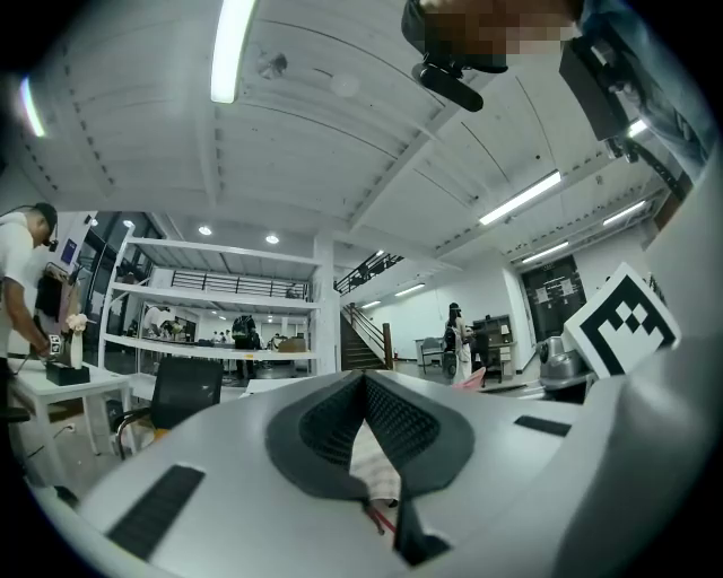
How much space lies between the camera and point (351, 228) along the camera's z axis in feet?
8.01

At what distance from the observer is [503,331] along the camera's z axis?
116.87 inches

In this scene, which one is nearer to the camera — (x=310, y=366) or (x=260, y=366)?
(x=310, y=366)

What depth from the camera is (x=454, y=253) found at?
360.5cm

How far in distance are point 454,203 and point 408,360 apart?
14.316 feet

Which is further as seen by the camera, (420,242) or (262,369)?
(262,369)

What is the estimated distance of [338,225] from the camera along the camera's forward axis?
241.4 cm

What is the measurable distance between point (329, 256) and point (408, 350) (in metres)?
4.02

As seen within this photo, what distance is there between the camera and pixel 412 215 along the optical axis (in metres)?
2.44

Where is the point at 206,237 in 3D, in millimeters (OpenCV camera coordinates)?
(-3076, -1013, 2603)

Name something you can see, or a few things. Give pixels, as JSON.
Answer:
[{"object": "person", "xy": [20, 287]}]

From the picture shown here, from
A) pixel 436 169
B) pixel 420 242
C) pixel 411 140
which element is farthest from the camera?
pixel 420 242

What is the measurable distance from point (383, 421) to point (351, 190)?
7.583 feet

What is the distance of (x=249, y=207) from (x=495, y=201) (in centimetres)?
347.3

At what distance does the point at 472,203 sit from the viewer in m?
2.13

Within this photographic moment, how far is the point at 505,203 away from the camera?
1596mm

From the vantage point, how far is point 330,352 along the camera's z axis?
1730mm

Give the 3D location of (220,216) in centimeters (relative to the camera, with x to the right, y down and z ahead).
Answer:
(-182.1, -94.0, 173.5)
